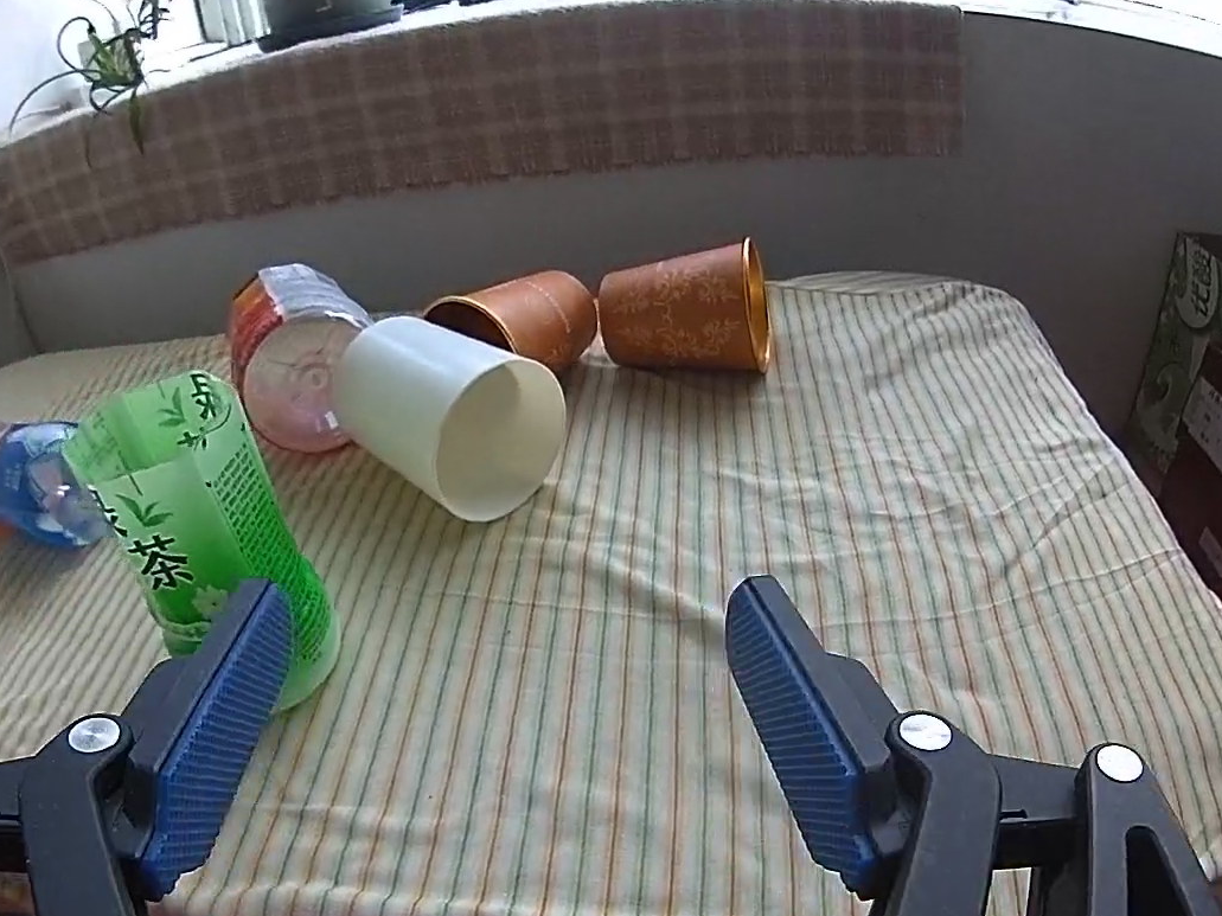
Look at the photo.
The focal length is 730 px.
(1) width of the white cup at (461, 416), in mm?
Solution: 66 millimetres.
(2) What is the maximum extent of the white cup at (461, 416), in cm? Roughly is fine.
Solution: 11 centimetres.
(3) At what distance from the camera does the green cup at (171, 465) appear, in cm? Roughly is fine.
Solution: 19 centimetres.
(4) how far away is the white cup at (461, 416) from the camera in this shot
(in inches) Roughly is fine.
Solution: 12 inches.
